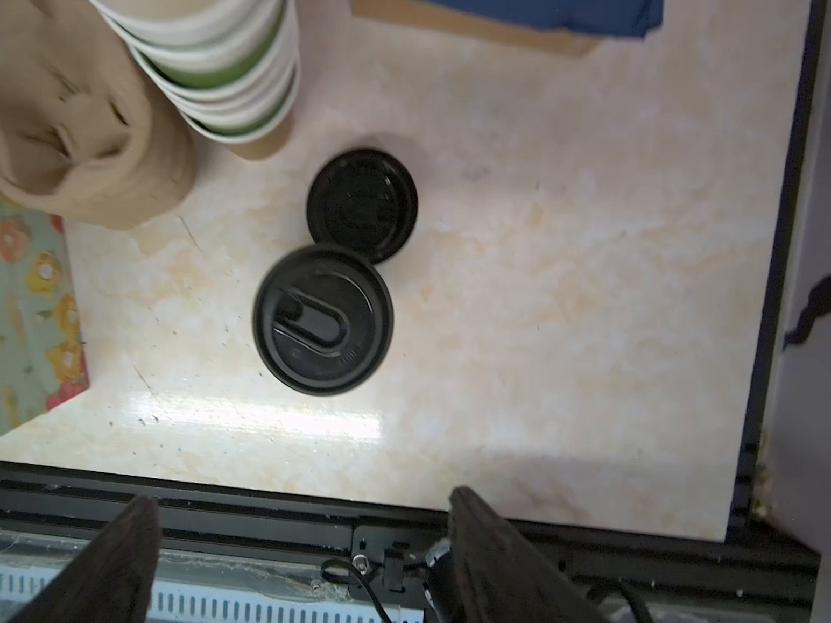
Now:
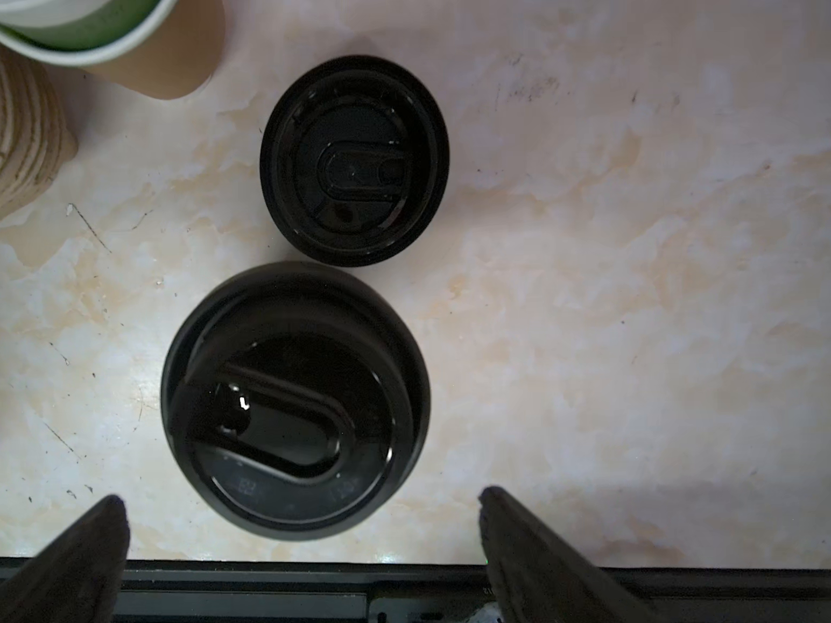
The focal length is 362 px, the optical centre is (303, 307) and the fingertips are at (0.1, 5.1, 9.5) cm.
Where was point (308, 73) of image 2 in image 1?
[339, 153]
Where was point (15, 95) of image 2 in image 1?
[186, 152]
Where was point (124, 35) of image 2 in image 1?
[254, 132]
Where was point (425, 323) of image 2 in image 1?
[404, 316]
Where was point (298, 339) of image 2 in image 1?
[328, 278]
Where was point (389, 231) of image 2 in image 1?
[380, 249]
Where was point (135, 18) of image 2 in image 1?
[262, 126]
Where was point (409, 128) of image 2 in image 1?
[397, 190]
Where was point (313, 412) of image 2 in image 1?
[333, 314]
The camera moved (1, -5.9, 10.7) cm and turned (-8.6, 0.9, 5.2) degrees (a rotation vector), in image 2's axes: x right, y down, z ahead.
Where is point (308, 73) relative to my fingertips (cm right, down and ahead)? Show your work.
Same point in image 1: (339, 153)
Lens distortion: small, but non-square pixels can throw off triangulation
Estimated depth: about 17.0 cm
Right of the camera: about 0.2 cm
Down from the camera: about -10.2 cm
Offset = (right, down, depth) - fingertips = (0.2, -10.2, 17.0) - (0.1, 5.1, 9.5) = (0.1, -15.3, 7.5) cm
Between the fingers? no
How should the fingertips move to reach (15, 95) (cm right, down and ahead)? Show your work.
Same point in image 1: (186, 152)
Lens distortion: small
Corrected for the turn = (186, 152) rotated by (8.6, -0.9, -5.2) degrees = (153, 95)
Parallax in x = 153 - 15 = 138 px
Pixels from centre = 153 - 303 = -150 px
Depth = (focal length * move right - pixels from centre * move ahead) / parallax = (362 * 1 - (-150) * 10.7) / 138 = (362 - (-1605)) / 138 = 1967 / 138 = 14.3 cm
Right of the camera: about -11.4 cm
Down from the camera: about -7.8 cm
Offset = (right, down, depth) - fingertips = (-11.4, -7.8, 14.3) - (0.1, 5.1, 9.5) = (-11.5, -12.9, 4.8) cm
Between the fingers? no
